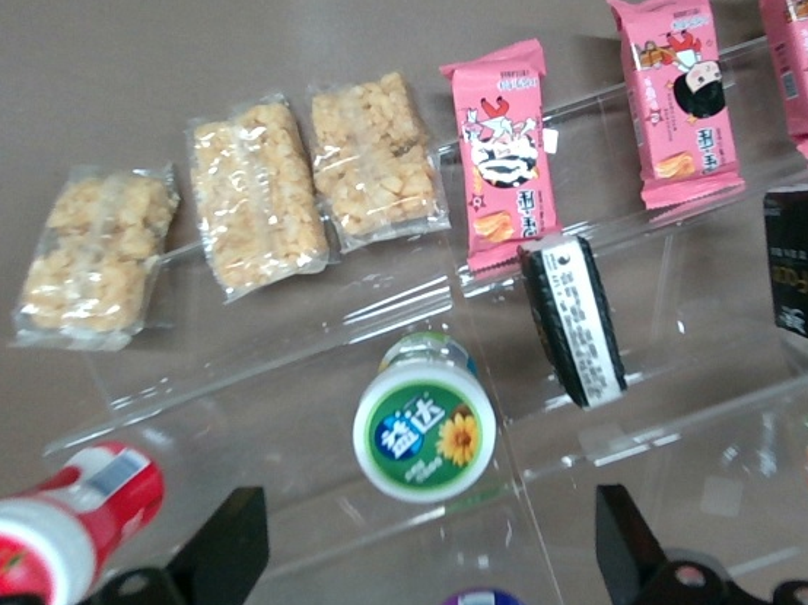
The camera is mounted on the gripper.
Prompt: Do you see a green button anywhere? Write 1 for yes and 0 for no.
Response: 0

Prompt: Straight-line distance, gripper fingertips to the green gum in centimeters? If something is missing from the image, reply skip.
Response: Approximately 6.2 cm.

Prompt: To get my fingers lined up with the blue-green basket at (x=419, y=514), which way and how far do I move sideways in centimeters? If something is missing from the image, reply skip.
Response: skip

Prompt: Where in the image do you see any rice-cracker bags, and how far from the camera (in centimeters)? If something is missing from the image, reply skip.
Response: (x=258, y=213), 33.2 cm

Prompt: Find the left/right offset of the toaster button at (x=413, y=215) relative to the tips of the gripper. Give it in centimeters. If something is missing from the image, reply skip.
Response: skip

